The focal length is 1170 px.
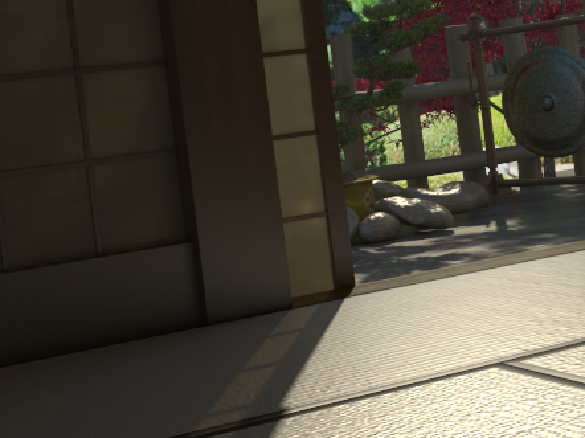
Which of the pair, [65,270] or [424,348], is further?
[65,270]

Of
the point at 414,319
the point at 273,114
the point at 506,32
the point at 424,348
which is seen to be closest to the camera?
the point at 424,348

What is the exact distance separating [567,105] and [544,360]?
3930mm

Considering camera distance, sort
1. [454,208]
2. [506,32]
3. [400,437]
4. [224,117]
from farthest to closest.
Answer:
1. [506,32]
2. [454,208]
3. [224,117]
4. [400,437]

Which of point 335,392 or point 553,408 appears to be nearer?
point 553,408

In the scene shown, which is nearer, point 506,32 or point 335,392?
point 335,392

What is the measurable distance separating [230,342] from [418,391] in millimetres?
775

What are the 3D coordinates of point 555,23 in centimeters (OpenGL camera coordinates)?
(136, 102, -608)

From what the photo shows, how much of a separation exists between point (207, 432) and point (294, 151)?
153cm

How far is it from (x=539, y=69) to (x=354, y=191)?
1.28 meters

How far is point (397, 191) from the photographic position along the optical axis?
610 centimetres

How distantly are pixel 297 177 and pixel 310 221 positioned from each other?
14cm

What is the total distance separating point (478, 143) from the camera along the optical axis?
6.96 meters

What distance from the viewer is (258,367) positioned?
261cm

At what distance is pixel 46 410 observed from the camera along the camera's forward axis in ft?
7.98

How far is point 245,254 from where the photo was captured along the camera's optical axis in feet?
10.7

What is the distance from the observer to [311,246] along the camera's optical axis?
11.8 feet

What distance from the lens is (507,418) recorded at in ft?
6.60

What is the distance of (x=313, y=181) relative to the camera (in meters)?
3.58

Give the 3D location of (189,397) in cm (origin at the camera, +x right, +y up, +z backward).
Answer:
(-21, -36, -241)

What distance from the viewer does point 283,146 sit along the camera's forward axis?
11.6 ft

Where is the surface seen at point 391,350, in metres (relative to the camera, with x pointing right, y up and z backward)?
(0.22, -0.29, -2.63)

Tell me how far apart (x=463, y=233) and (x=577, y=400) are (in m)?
3.31
